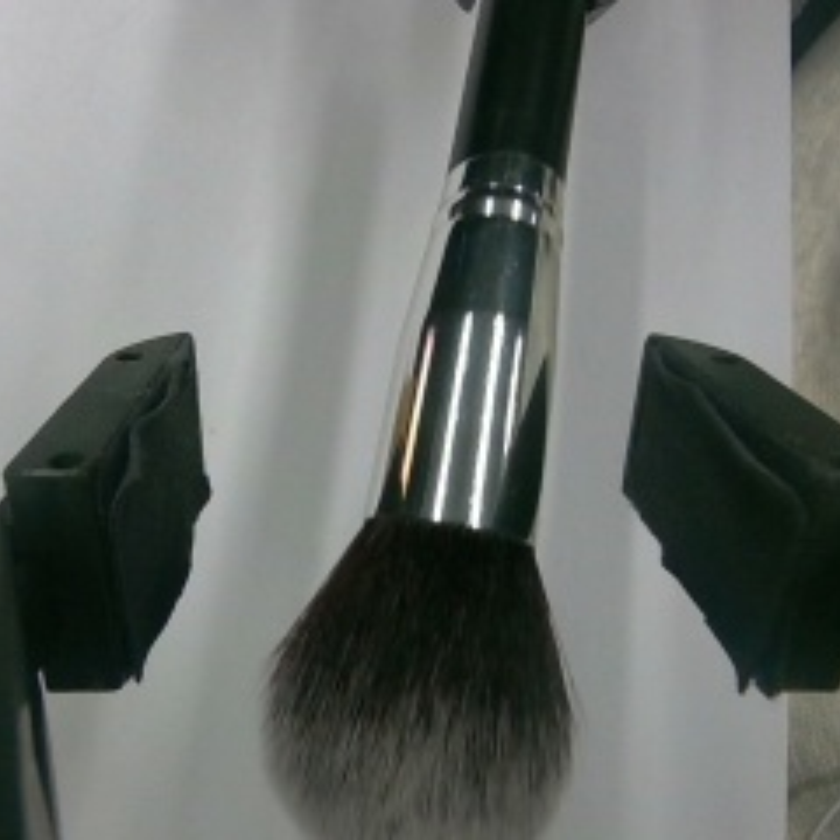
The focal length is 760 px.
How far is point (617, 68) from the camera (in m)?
0.21
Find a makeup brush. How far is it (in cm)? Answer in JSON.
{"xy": [453, 684], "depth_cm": 7.8}
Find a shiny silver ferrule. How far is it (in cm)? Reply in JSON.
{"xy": [470, 418], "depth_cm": 9.0}
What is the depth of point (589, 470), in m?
0.19
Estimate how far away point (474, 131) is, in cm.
10.5
